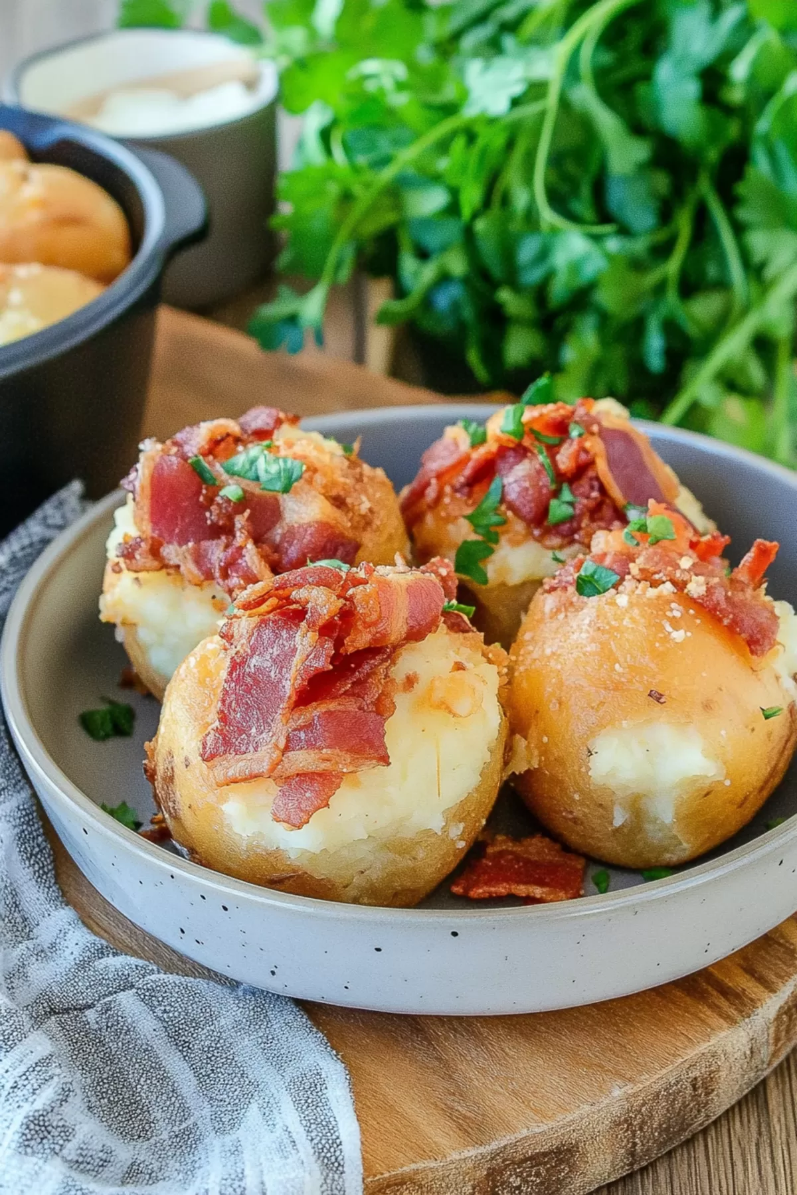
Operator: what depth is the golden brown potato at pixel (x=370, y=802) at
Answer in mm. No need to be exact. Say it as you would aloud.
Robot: Three hundred fifty-five millimetres
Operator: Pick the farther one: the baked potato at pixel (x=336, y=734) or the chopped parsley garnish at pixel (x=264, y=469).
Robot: The chopped parsley garnish
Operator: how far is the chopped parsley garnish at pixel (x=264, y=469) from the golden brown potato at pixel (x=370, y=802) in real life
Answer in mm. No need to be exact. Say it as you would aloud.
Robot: Ninety millimetres
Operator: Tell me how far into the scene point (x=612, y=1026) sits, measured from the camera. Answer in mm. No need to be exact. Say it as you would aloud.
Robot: Three hundred sixty-six millimetres
